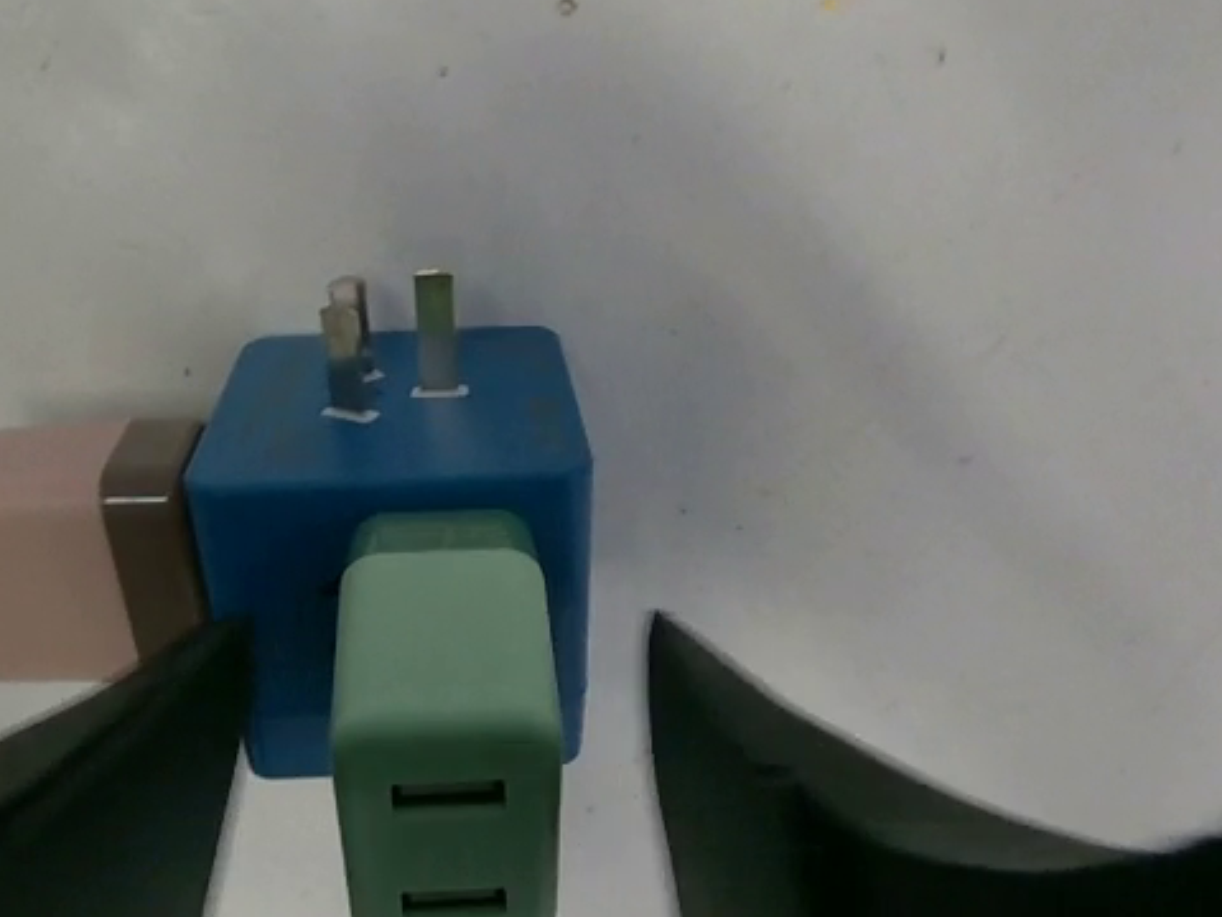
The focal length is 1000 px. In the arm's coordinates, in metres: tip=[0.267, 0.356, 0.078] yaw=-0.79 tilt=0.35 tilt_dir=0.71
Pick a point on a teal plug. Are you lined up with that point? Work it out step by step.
Teal plug: at (444, 737)
Going straight down, the gripper lands at: (442, 638)
Offset right in the picture ≈ 0.001 m
Offset up in the picture ≈ 0.017 m (as if seen from straight overhead; perspective puts the point's pixel below the landing spot)
Picture right, in the arm's axes = (cos(yaw), sin(yaw)) = (cos(-0.79), sin(-0.79)) = (0.704, -0.710)
Picture up, in the arm's axes = (-sin(yaw), cos(yaw)) = (0.710, 0.704)
Move = offset right · picture right + offset up · picture up = 0.001 · (0.704, -0.710) + 0.017 · (0.710, 0.704) = (0.013, 0.011) m
Goal = tip + move = (0.267, 0.356) + (0.013, 0.011) = (0.280, 0.367) m
Distance to move = √(0.013² + 0.011²) = 0.017 m
Lined up (within 0.02 m)? 0.017 < 0.02, so yes
